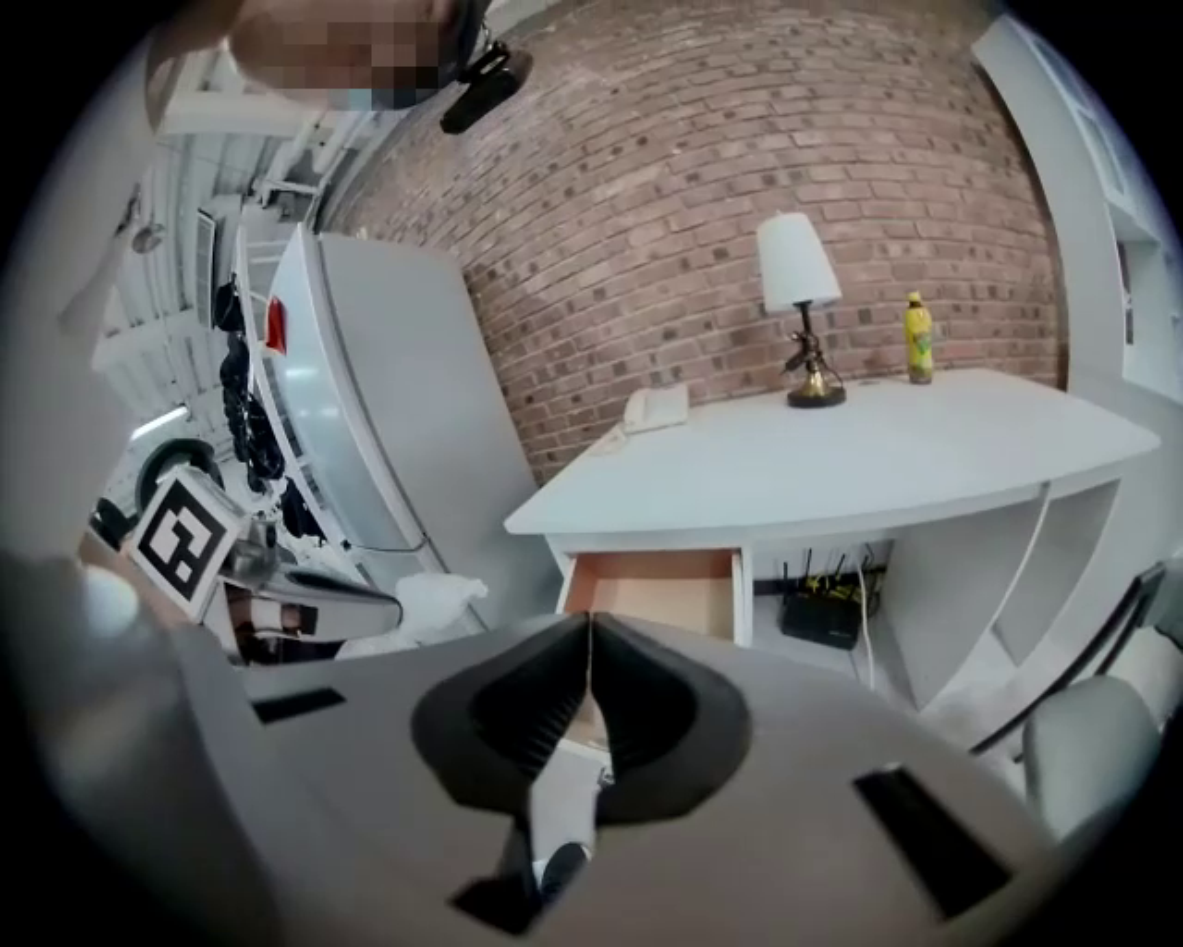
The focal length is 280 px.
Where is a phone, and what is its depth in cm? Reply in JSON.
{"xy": [657, 407], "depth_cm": 71.0}
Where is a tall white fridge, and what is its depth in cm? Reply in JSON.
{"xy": [379, 400], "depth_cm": 55.7}
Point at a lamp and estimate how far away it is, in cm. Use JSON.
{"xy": [799, 306], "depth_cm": 43.7}
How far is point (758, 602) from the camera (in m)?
0.887
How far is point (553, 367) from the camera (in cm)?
92.2
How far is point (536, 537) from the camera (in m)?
1.046
